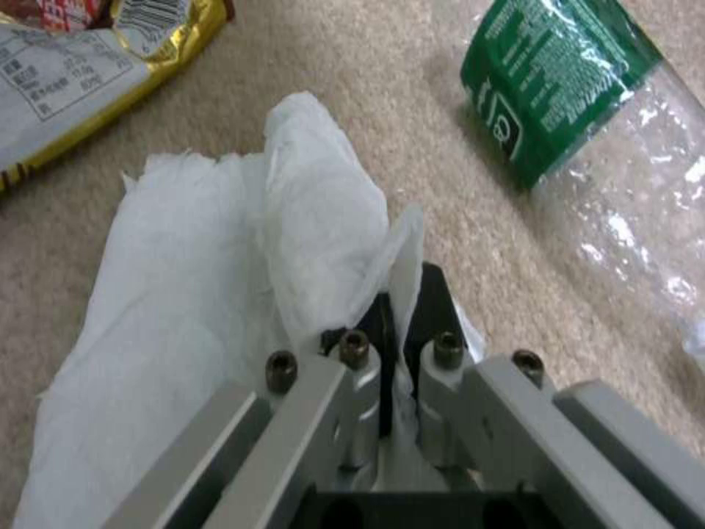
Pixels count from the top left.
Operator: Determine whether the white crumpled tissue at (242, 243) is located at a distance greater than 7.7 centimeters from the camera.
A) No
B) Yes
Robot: B) Yes
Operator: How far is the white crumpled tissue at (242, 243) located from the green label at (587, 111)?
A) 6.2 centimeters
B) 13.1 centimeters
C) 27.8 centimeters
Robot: B) 13.1 centimeters
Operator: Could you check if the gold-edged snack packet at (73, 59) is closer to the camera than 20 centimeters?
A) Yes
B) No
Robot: A) Yes
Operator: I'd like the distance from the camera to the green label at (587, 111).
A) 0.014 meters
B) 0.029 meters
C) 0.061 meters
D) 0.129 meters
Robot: D) 0.129 meters
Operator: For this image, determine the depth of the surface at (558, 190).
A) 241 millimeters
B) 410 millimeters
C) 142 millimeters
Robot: C) 142 millimeters
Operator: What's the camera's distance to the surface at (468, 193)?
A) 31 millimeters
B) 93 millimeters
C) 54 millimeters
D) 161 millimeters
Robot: D) 161 millimeters
